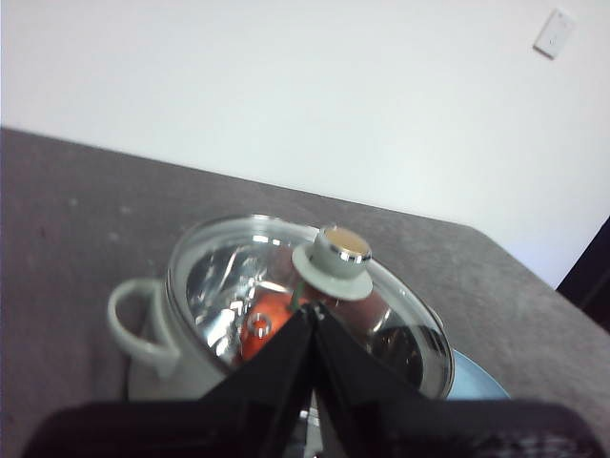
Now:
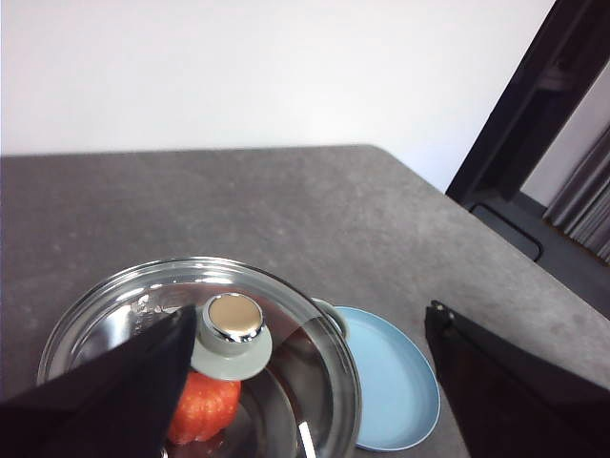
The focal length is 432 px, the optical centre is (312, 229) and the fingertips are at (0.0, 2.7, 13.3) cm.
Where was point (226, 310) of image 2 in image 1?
[339, 236]
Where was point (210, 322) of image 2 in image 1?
[324, 239]
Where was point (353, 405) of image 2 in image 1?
[445, 374]
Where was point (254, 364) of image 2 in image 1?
[353, 292]
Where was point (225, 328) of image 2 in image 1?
[336, 244]
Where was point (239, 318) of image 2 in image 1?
[349, 243]
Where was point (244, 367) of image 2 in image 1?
[345, 290]
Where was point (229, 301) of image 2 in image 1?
[341, 233]
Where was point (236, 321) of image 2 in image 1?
[346, 244]
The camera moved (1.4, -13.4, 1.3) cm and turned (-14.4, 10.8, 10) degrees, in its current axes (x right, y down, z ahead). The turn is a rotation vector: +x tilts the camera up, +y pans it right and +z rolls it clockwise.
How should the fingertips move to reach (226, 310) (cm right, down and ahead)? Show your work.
Match in image 1: (339, 236)
Lens distortion: small
With the camera's turn undone = (339, 236) rotated by (14.4, -10.8, -10) degrees = (248, 128)
Parallax in y = 128 - 310 = -182 px
Pixels from centre = 128 - 229 = -101 px
Depth = (focal length × move down - pixels from centre × move ahead) / parallax = (432 × (-13.4) - (-101) × 1.3) / (-182) = (-5788.8 - (-131.3)) / (-182) = -5657.5 / (-182) = 31.1 cm
Right of the camera = (x - centre x) × depth / focal length = (226 - 312) × 31.1 / 432 = -6.2 cm
Down from the camera = (y - centre y) × depth / focal length = (310 - 229) × 31.1 / 432 = 5.8 cm
Offset = (right, down, depth) - fingertips = (-6.2, 5.8, 31.1) - (0.0, 2.7, 13.3) = (-6.2, 3.1, 17.8) cm
Between the fingers? no
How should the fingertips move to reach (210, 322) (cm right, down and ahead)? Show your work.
Match in image 1: (324, 239)
Lens distortion: small
With the camera's turn undone = (324, 239) rotated by (14.4, -10.8, -10) degrees = (233, 133)
Parallax in y = 133 - 322 = -189 px
Pixels from centre = 133 - 229 = -96 px
Depth = (focal length × move down - pixels from centre × move ahead) / parallax = (432 × (-13.4) - (-96) × 1.3) / (-189) = (-5788.8 - (-124.8)) / (-189) = -5664 / (-189) = 30.0 cm
Right of the camera = (x - centre x) × depth / focal length = (210 - 312) × 30.0 / 432 = -7.1 cm
Down from the camera = (y - centre y) × depth / focal length = (322 - 229) × 30.0 / 432 = 6.5 cm
Offset = (right, down, depth) - fingertips = (-7.1, 6.5, 30.0) - (0.0, 2.7, 13.3) = (-7.1, 3.8, 16.7) cm
Between the fingers? no
